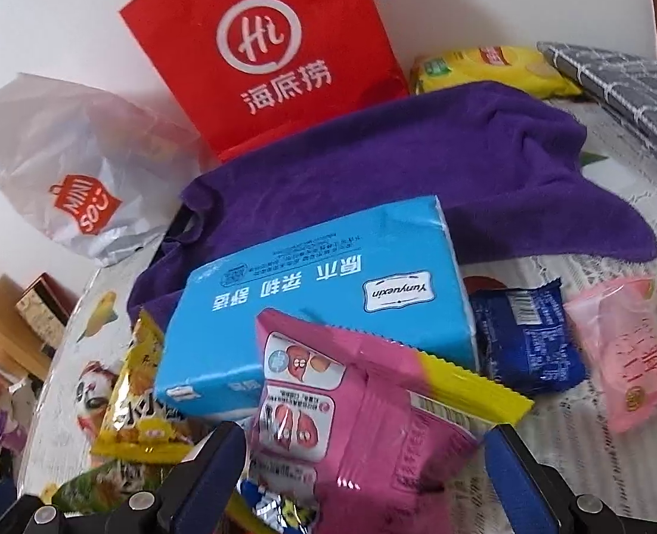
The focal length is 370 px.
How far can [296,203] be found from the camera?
33.5 cm

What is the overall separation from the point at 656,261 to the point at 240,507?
9.71 inches

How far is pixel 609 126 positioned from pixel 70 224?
0.641 meters

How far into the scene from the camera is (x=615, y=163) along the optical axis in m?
0.216

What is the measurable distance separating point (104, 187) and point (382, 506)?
1.454ft

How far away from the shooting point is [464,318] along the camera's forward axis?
0.124m

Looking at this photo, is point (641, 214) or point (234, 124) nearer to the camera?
point (641, 214)

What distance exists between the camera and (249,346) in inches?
6.03

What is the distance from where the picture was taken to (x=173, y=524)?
57mm

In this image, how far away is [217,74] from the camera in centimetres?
33.8

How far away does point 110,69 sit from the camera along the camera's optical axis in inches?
16.33

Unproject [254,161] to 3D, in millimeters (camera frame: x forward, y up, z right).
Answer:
(395, 119, -83)

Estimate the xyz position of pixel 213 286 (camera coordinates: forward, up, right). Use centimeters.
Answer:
(19.1, -0.9, -6.2)

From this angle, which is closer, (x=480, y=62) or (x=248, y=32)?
(x=248, y=32)

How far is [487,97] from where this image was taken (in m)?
0.277

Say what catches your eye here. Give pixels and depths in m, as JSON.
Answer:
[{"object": "blue tissue pack", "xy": [311, 306], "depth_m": 0.152}, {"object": "pink packet", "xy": [359, 450], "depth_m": 0.094}]

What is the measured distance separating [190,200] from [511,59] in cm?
39.2

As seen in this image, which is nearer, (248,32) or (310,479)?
(310,479)
